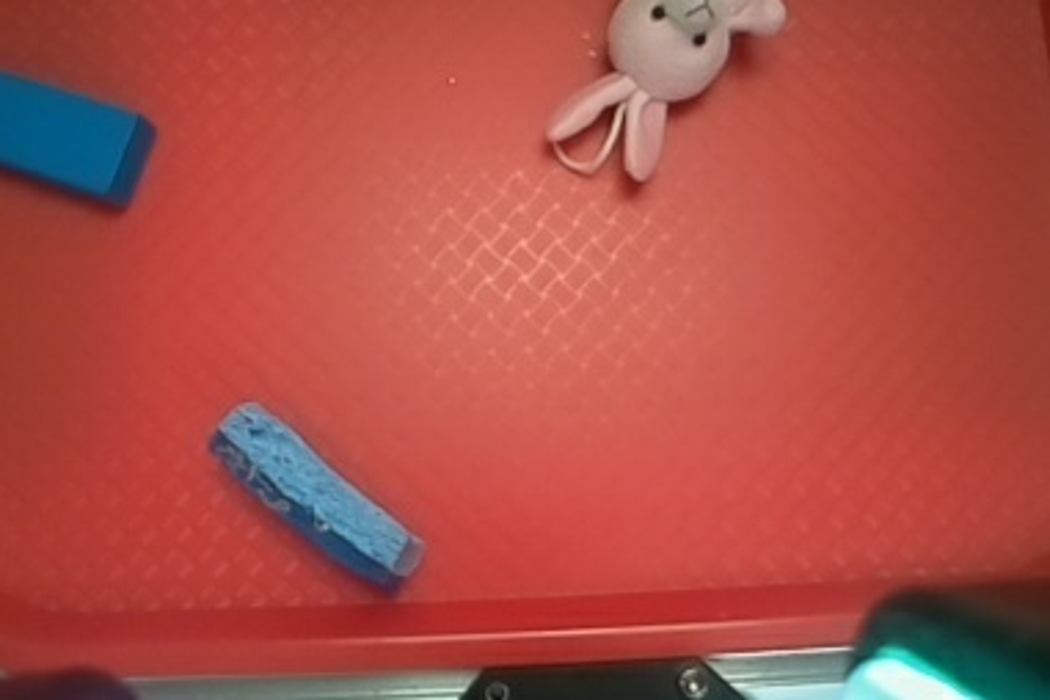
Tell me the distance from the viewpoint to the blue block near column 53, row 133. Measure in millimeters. 280 millimeters
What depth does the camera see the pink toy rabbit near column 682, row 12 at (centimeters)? 26.6 centimeters
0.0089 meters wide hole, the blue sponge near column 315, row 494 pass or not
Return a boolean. false
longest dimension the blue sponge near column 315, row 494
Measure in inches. 2.7 inches
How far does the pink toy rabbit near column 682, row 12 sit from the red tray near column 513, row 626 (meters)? 0.190 meters
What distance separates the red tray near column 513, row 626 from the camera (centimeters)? 27.6 centimeters
